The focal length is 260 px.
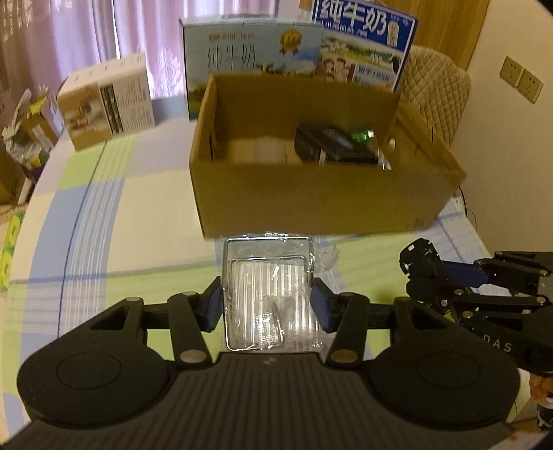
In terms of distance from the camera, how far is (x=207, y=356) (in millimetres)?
60

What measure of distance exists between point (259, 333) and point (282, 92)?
35.8cm

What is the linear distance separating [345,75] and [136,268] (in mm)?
569

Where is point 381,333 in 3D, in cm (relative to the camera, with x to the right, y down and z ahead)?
(13.0, 13.2, 26.0)

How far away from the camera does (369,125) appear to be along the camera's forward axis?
436mm

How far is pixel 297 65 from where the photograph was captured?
1.500 ft

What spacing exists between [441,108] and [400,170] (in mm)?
709

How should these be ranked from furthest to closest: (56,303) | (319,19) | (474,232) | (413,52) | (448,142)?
(448,142) > (413,52) > (319,19) > (474,232) > (56,303)

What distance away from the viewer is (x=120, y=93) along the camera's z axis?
1.197 feet

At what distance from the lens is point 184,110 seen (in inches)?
19.78

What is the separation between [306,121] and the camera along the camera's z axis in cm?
42.4

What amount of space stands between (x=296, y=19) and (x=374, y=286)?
50.3 cm

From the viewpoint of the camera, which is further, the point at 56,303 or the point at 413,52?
the point at 413,52

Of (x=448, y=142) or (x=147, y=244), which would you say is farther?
(x=448, y=142)

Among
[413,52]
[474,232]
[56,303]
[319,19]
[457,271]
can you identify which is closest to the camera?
[457,271]

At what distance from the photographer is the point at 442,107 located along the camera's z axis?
2.217 ft

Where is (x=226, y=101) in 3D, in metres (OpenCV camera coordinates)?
(-0.070, -0.189, 0.379)

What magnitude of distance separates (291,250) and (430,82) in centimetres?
78.0

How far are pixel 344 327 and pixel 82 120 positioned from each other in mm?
518

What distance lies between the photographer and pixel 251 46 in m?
0.39

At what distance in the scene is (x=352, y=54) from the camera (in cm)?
46.7

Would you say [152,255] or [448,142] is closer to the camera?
[152,255]

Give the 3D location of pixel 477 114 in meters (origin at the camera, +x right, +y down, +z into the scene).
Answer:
(0.757, -0.384, 0.651)
